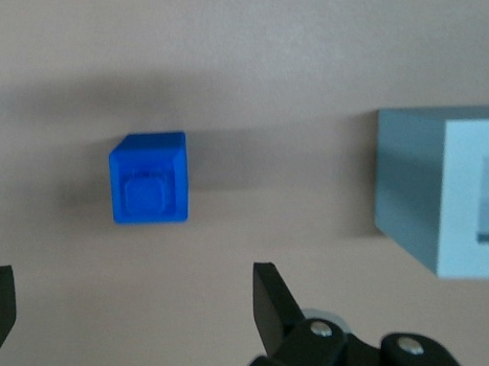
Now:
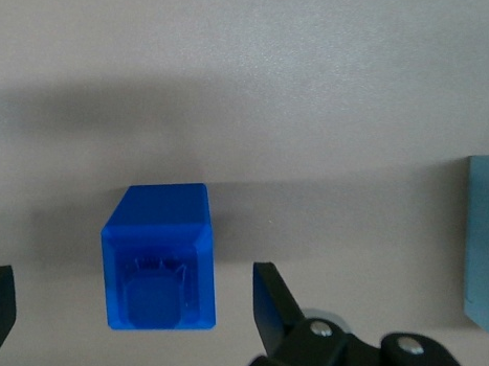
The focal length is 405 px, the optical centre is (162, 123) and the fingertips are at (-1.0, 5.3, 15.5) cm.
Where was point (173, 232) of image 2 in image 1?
[158, 154]
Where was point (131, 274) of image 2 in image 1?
[129, 177]
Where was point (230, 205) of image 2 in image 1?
[203, 146]
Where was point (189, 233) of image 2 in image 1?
[169, 154]
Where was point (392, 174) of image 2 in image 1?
[321, 121]
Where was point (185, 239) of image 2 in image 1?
[167, 159]
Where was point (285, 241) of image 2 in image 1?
[243, 173]
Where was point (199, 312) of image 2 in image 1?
[175, 207]
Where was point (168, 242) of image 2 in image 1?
[155, 161]
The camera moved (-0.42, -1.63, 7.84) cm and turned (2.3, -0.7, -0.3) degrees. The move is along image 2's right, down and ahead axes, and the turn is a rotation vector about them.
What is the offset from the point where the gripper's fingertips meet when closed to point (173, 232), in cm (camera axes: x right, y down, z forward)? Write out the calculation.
Same point in image 1: (158, 154)
Lens distortion: small
With the camera's turn undone = (158, 154) rotated by (-2.3, 0.7, 0.3) degrees = (163, 170)
Parallax in y = 170 - 232 = -62 px
Pixels from centre = 170 - 123 = 47 px
Depth = (focal length × move down - pixels from centre × move ahead) / parallax = (405 × (-1.63) - 47 × 7.84) / (-62) = (-660.15 - 368.48) / (-62) = -1028.63 / (-62) = 16.6 cm
Right of the camera = (x - centre x) × depth / focal length = (173 - 162) × 16.6 / 405 = 0.5 cm
Down from the camera = (y - centre y) × depth / focal length = (232 - 123) × 16.6 / 405 = 4.5 cm
Offset = (right, down, depth) - fingertips = (0.5, 4.5, 16.6) - (-1.0, 5.3, 15.5) = (1.5, -0.8, 1.1) cm
Is that point where the fingertips would close? maybe
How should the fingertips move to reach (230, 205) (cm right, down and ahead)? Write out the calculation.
Same point in image 1: (203, 146)
Lens distortion: small
With the camera's turn undone = (203, 146) rotated by (-2.3, 0.7, 0.3) degrees = (208, 163)
Parallax in y = 163 - 205 = -42 px
Pixels from centre = 163 - 123 = 40 px
Depth = (focal length × move down - pixels from centre × move ahead) / parallax = (405 × (-1.63) - 40 × 7.84) / (-42) = (-660.15 - 313.6) / (-42) = -973.75 / (-42) = 23.2 cm
Right of the camera = (x - centre x) × depth / focal length = (230 - 162) × 23.2 / 405 = 3.9 cm
Down from the camera = (y - centre y) × depth / focal length = (205 - 123) × 23.2 / 405 = 4.7 cm
Offset = (right, down, depth) - fingertips = (3.9, 4.7, 23.2) - (-1.0, 5.3, 15.5) = (4.9, -0.6, 7.7) cm
Is that point where the fingertips would close? no
